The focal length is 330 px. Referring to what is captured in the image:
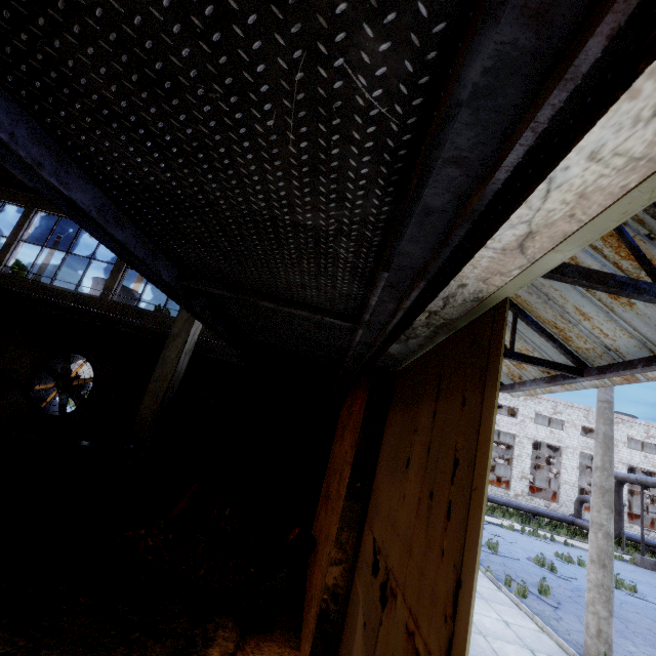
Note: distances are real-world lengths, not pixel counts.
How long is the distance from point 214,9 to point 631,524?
44438mm

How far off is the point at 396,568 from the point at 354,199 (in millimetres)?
2524

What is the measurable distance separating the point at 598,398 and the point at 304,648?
29.3 feet

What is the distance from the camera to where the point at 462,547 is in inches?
60.4

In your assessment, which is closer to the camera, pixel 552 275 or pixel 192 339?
pixel 552 275

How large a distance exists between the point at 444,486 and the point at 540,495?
40.5m

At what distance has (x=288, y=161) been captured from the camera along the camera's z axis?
4.53 ft

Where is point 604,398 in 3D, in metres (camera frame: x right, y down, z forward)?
(7.15, 1.82, 8.49)

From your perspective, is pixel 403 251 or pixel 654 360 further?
pixel 654 360

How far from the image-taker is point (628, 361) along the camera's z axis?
8.34ft

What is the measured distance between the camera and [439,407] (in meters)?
2.34

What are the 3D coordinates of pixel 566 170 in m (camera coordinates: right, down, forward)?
(0.70, -0.46, 0.97)

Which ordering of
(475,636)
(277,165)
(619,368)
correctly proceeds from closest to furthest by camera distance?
(277,165) < (619,368) < (475,636)

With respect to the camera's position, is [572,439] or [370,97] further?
[572,439]

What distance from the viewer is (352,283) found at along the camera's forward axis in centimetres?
237

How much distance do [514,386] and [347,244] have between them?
10.8 ft

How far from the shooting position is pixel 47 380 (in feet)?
35.8

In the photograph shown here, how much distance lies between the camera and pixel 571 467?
3109 centimetres

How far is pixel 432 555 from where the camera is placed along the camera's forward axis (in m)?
1.84

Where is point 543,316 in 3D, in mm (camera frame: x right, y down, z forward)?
(1959, -107, 2979)

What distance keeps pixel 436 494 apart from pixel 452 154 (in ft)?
6.11

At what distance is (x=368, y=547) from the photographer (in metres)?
3.39

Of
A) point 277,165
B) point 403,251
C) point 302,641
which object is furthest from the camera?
point 302,641
